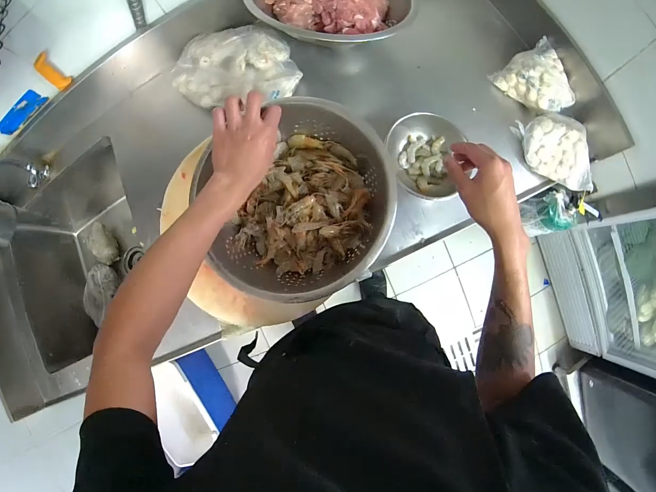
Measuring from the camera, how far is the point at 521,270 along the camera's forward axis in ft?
1.14

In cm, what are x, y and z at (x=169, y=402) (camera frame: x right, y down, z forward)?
(-89.7, 89.9, 158.5)

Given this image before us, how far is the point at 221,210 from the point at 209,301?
0.21m

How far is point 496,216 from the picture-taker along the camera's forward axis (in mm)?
347

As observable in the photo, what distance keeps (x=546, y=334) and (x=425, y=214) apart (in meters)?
1.30

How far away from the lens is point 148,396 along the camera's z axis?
253mm

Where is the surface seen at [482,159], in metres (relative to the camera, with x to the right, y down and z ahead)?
(0.185, -0.105, 0.353)

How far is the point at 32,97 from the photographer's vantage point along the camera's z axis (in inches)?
19.65

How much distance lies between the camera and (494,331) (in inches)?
14.73

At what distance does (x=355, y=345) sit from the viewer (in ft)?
1.18

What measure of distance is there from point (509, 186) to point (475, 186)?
0.143 feet

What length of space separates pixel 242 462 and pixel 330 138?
445 millimetres

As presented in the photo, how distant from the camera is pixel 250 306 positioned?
1.748ft

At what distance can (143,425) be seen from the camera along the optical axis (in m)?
0.23

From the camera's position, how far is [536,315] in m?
1.41

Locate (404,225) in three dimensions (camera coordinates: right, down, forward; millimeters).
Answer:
(156, -43, 659)
